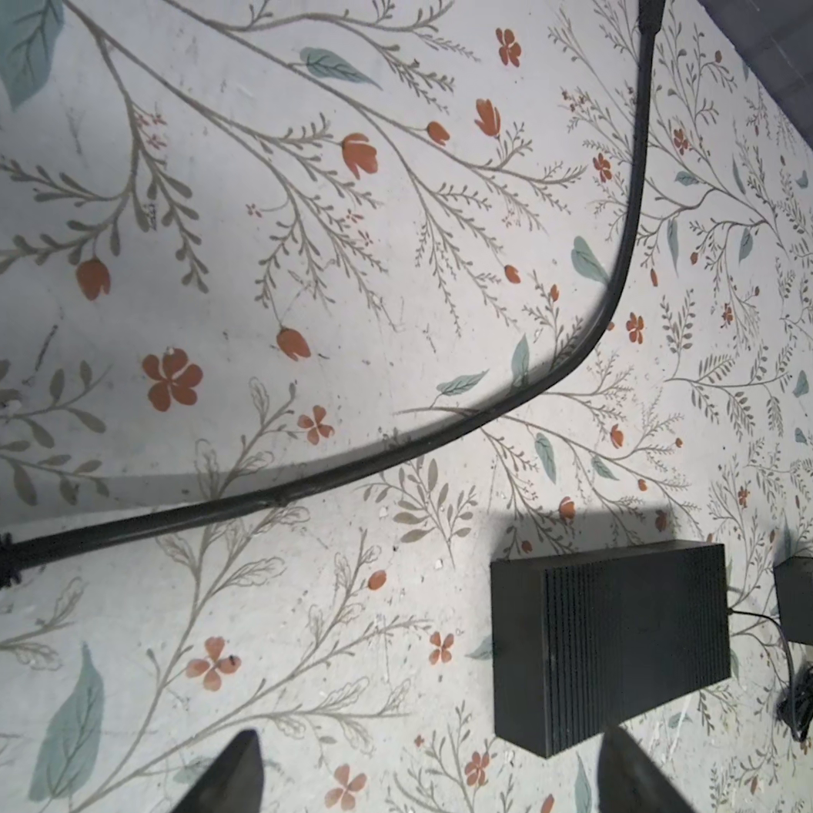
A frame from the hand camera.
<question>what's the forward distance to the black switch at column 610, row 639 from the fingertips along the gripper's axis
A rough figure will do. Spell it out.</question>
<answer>Ten centimetres.</answer>
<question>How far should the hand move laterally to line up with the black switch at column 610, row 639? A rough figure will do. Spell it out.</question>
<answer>Eight centimetres to the right.</answer>
